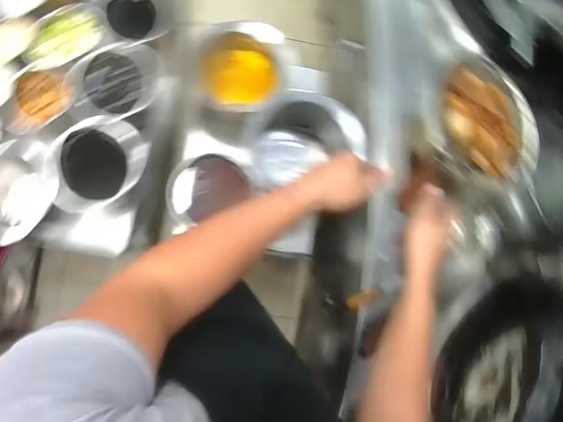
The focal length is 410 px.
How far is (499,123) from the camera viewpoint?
29.78 inches

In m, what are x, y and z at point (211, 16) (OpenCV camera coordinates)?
(-0.256, -0.815, 1.556)

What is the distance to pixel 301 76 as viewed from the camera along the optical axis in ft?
3.610

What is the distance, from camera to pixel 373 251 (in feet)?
2.786

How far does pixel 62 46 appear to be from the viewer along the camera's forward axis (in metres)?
0.671

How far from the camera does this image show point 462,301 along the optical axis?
2.846ft

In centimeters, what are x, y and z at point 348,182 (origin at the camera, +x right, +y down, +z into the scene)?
(9.2, -3.8, 54.9)

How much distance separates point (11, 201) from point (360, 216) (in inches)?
29.25

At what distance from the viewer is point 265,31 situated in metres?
0.924

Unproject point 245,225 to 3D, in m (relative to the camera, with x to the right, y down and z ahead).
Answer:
(-0.042, 0.017, 0.467)

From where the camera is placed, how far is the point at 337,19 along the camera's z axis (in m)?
1.596

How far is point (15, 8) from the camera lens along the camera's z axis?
2.111ft

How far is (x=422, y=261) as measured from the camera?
56.1 centimetres
